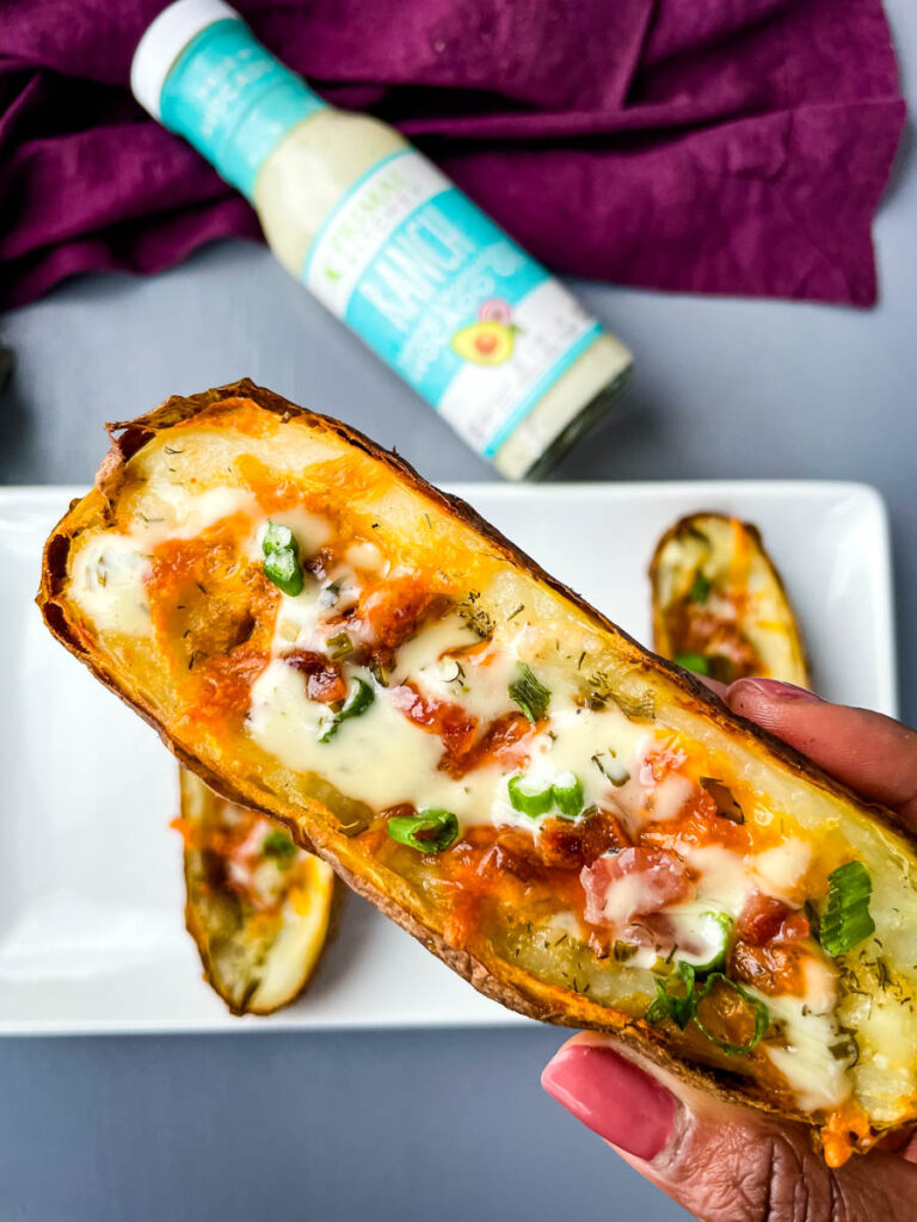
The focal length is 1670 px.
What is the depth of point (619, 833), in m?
0.377
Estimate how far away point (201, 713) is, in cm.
37.9
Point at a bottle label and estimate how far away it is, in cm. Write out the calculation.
Pixel: (447, 298)
Edges: (346, 196), (542, 394)
Size in the image = sqrt((542 - 346)^2 + (394 - 196)^2) = 279 px
Physical size: about 8.6 cm
Distance from the camera = focal length * physical size / size in the image = 1670 * 8.6 / 279 = 51.5 cm
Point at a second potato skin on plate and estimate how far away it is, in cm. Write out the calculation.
Pixel: (251, 901)
Edges: (185, 769), (285, 1004)
Size in the image = sqrt((285 - 185)^2 + (1004 - 769)^2) = 255 px
Physical size: about 7.8 cm
Distance from the camera = focal length * physical size / size in the image = 1670 * 7.8 / 255 = 51.1 cm
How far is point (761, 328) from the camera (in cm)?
57.8
